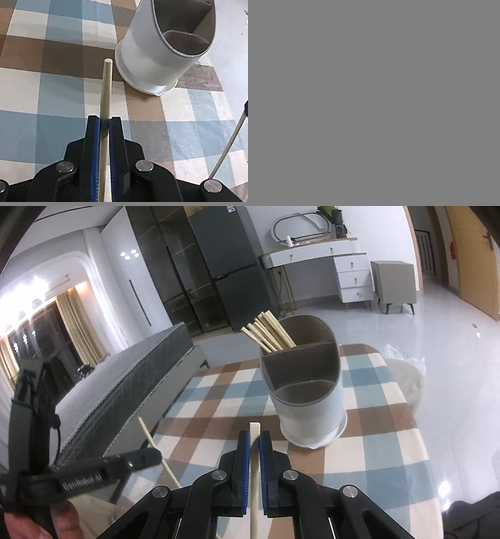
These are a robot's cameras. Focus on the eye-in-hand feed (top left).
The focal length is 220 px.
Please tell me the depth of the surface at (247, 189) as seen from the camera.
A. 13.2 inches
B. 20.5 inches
A
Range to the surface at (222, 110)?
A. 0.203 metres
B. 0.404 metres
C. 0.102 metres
B
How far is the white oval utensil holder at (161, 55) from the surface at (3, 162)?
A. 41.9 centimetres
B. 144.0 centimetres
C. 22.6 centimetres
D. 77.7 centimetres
C
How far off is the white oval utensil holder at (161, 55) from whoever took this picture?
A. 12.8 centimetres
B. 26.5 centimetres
B
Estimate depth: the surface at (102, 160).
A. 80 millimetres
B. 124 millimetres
B
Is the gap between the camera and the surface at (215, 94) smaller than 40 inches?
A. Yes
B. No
A
